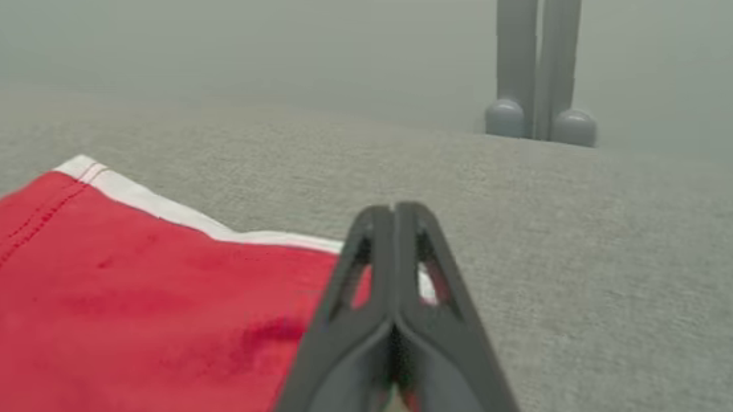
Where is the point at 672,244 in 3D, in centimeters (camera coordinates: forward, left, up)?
(26.3, -12.3, -1.5)

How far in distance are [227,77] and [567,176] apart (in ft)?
1.827

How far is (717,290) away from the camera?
0.237 m

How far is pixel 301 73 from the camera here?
73.7 cm

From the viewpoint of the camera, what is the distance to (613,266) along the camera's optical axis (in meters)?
0.252

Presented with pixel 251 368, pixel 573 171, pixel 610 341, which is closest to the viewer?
pixel 251 368

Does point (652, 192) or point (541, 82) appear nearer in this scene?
point (652, 192)

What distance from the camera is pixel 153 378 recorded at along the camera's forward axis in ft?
0.576

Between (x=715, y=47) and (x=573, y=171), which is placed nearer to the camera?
(x=573, y=171)

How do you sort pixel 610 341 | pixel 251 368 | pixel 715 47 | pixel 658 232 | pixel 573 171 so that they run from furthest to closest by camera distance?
pixel 715 47, pixel 573 171, pixel 658 232, pixel 610 341, pixel 251 368

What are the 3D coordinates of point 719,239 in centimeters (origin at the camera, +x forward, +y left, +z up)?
(26.2, -14.2, -1.3)

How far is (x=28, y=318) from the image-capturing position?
0.204 metres

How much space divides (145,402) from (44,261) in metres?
0.079

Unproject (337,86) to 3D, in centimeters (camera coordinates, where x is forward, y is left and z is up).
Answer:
(72.8, 3.2, 13.4)

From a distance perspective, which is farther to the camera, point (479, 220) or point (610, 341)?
point (479, 220)

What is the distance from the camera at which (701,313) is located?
0.228m

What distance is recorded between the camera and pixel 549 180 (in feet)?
1.021

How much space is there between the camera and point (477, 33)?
24.67 inches

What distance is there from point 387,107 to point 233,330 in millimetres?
552

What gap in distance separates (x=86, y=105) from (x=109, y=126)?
5.3 cm

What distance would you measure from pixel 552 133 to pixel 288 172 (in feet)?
1.264

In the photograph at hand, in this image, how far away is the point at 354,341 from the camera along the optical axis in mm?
76

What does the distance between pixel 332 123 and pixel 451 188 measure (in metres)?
0.107
